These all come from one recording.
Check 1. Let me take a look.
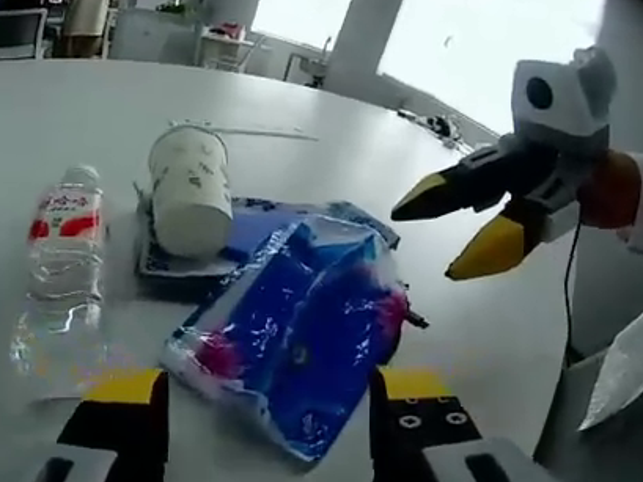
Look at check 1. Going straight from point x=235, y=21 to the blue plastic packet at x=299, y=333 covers two hundred eleven inches.
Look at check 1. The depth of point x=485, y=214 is twenty-seven inches.
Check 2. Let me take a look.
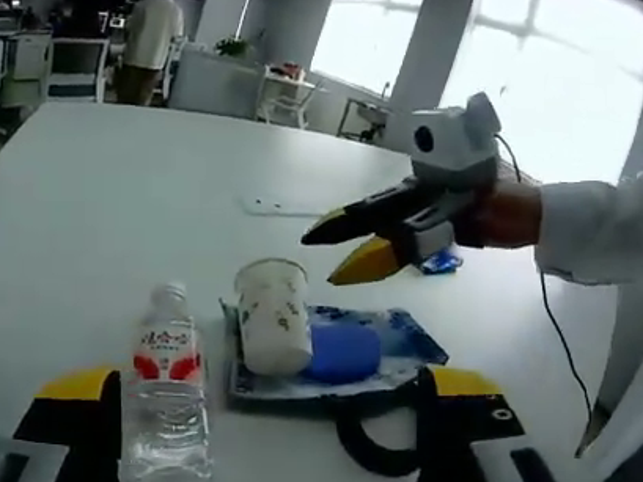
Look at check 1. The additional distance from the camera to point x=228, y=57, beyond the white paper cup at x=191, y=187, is one hundred twelve inches.
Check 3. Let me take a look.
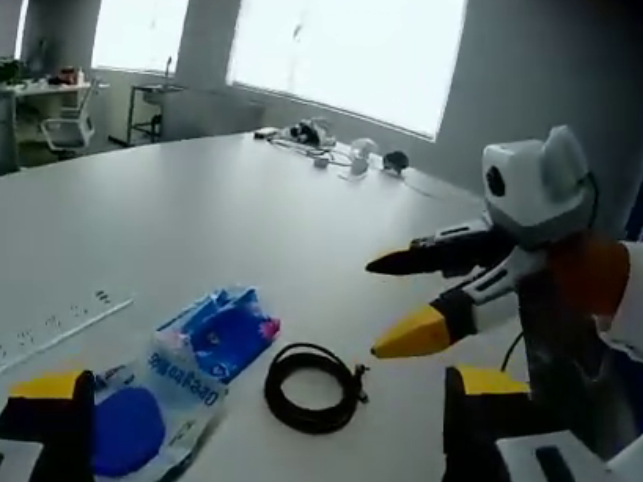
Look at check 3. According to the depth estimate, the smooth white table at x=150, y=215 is twenty-three inches from the camera.
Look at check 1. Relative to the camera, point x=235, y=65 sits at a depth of one hundred one inches.
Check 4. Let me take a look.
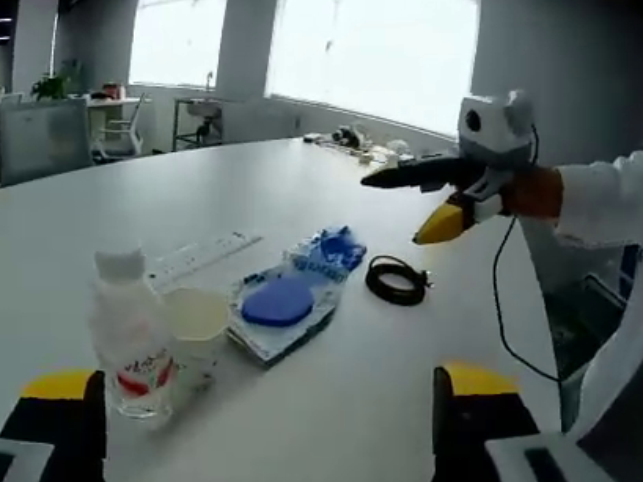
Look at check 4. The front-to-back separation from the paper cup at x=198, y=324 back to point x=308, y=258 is nine inches.
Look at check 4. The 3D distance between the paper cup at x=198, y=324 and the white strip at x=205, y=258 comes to nine inches.
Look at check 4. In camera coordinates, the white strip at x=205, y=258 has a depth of twenty inches.
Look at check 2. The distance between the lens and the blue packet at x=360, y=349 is twelve inches.
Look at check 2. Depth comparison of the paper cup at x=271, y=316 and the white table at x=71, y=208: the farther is the white table.
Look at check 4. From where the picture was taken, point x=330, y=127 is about one hundred four inches away.
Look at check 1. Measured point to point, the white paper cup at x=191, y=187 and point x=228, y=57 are one hundred thirty-nine inches apart.
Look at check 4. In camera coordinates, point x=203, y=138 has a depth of one hundred seventeen inches.
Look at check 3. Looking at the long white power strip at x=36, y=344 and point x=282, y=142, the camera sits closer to the long white power strip at x=36, y=344.
